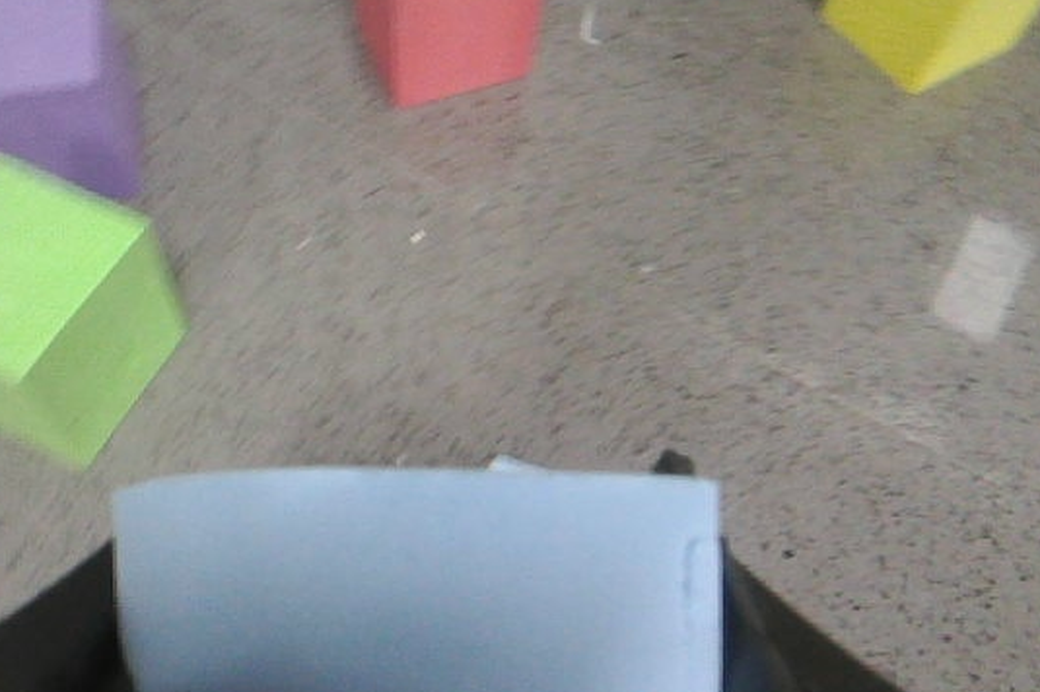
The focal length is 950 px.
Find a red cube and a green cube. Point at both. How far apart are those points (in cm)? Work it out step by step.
Red cube: at (450, 12), depth ~ 37.4 cm
Green cube: at (32, 304), depth ~ 28.1 cm
Offset across the image ~ 17.2 cm
Depth offset = 37.4 - 28.1 = 9.3 cm
Straight-line distance = sqrt(offset across the image**2 + depth offset**2) = sqrt(17.2**2 + 9.3**2) = 19.6 cm
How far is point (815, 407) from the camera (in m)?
0.339
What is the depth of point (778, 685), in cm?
8.3
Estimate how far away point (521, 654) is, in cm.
8.3
